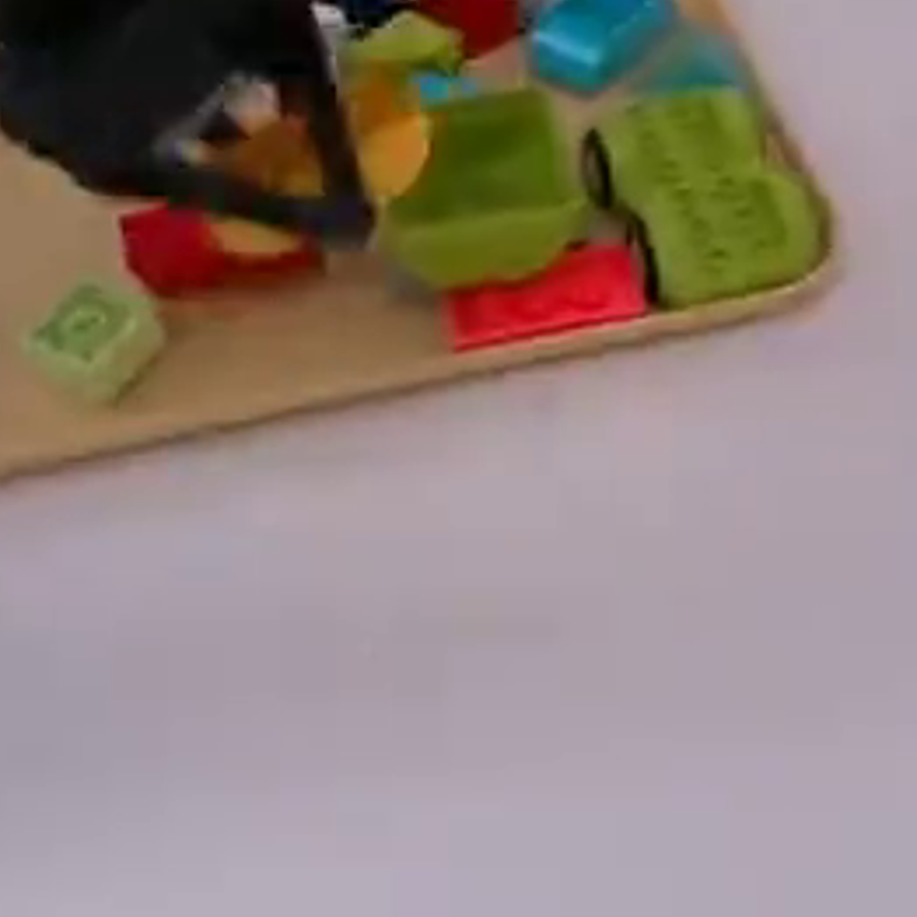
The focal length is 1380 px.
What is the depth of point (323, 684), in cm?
38.1
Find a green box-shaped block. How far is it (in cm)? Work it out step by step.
Pixel: (96, 341)
Edge pixels: (57, 381), (144, 295)
Apparent size = √((144 − 57)² + (381 − 295)²) = 122 px
Real size ≈ 3.9 cm
Distance from the camera = focal length × real size ÷ apparent size = 1380 × 3.9 ÷ 122 = 44.1 cm
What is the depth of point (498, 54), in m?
0.56
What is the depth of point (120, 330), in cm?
44.0
